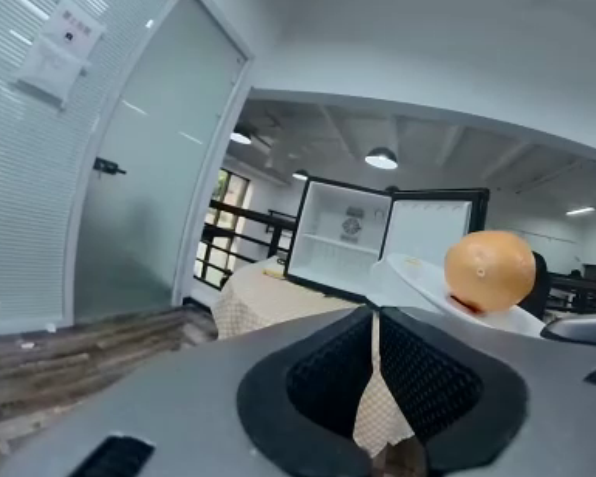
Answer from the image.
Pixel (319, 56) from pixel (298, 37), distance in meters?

0.44

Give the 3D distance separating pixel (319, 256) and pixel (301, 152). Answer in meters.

3.58

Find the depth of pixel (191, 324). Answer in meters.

2.02

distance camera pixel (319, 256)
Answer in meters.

1.25

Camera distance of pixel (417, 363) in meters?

0.08

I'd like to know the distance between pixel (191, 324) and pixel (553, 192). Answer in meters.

5.49

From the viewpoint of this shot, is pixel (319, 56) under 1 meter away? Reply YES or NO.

NO

